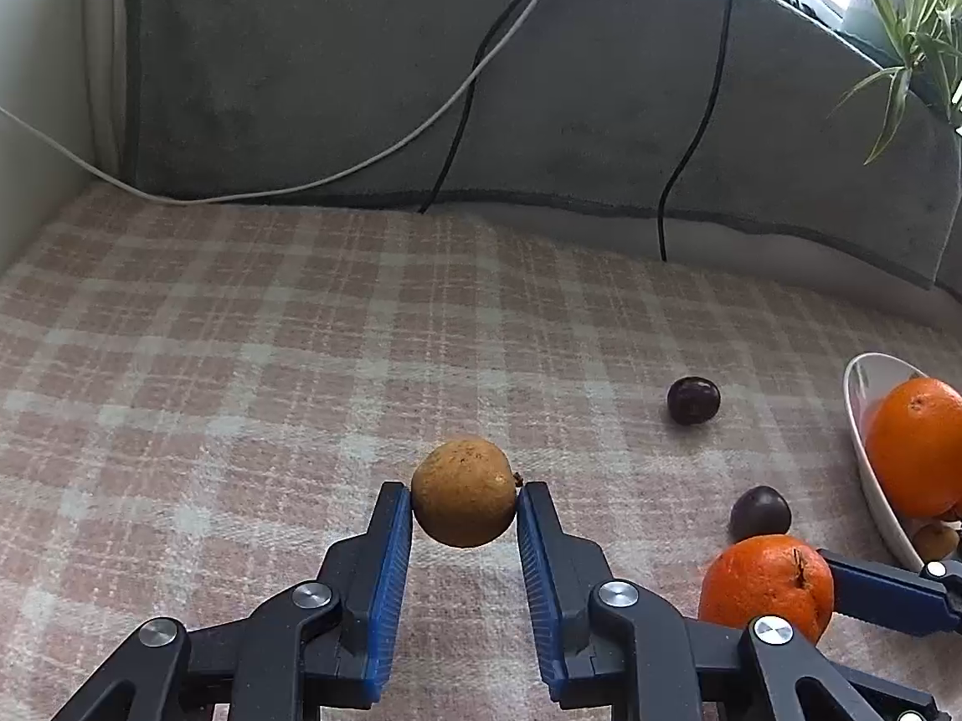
Ignore everything else; how wide is the small yellow-brown fruit located at (x=465, y=491)? Measure in mm.
Answer:
27
From where the camera stands, is the small yellow-brown fruit located at (x=465, y=491) or the checked cloth located at (x=141, y=353) closer?
Answer:
small yellow-brown fruit
